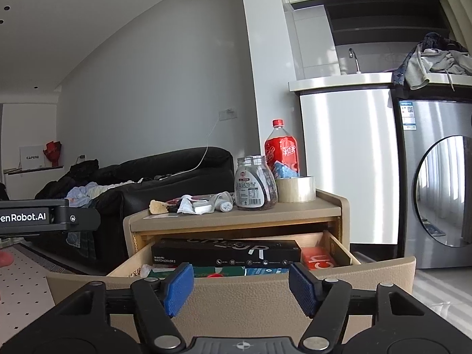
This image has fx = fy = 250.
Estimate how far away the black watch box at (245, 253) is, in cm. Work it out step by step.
Real size ≈ 27.3 cm
Edge pixels: (151, 252), (300, 254)
Apparent size = √((300 - 151)² + (254 - 252)²) = 149 px
Depth = focal length × real size / apparent size = 250 × 27.3 / 149 = 45.8 cm
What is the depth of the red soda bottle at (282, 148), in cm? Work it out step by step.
Real size ≈ 8.9 cm
Edge pixels: (264, 150), (297, 147)
Apparent size = √((297 - 264)² + (150 - 147)²) = 33 px
Depth = focal length × real size / apparent size = 250 × 8.9 / 33 = 67.4 cm
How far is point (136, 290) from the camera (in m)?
0.084
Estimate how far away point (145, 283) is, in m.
0.092
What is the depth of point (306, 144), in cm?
117.2
